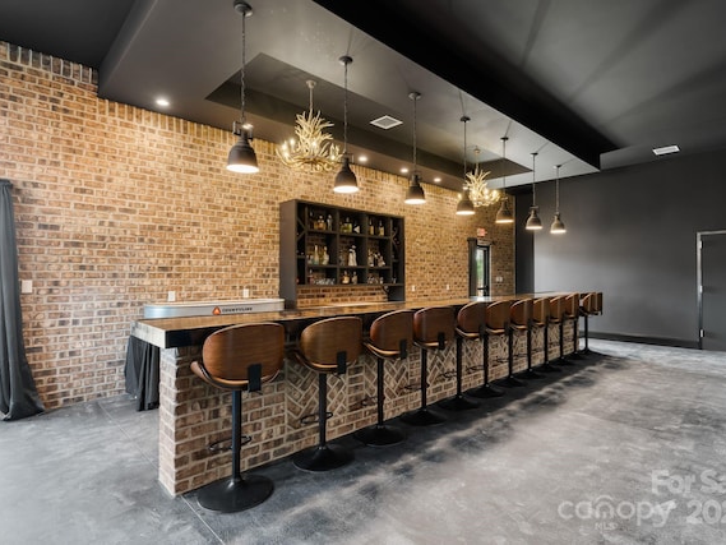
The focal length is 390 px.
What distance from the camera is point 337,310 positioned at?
3168mm

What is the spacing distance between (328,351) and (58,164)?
138 inches

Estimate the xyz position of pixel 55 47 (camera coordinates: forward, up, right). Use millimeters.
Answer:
(3866, 2150, -2940)

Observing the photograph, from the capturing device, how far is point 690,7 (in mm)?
3122

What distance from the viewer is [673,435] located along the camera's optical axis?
3198 mm

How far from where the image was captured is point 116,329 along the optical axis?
14.1ft

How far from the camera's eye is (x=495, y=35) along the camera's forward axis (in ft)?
11.7

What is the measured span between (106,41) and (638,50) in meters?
5.07

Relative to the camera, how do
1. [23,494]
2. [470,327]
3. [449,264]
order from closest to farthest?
[23,494] < [470,327] < [449,264]

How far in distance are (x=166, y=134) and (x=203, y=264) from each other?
1.56m

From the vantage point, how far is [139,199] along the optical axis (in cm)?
446

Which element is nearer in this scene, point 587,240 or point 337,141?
point 337,141

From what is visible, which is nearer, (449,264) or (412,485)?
(412,485)

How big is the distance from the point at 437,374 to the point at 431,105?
9.79 feet

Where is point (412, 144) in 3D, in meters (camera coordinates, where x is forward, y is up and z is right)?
(6.68, 2.17, 0.85)

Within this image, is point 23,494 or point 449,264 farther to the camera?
point 449,264

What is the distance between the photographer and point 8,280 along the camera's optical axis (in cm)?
370

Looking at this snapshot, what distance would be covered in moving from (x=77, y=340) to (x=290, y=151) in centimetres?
313

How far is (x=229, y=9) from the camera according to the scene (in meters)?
2.80

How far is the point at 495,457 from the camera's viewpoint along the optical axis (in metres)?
2.82

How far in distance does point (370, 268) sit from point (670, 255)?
19.3 feet

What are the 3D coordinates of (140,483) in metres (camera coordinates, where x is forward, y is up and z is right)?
(2.57, -1.35, -1.42)

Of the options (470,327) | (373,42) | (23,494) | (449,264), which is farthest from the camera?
(449,264)
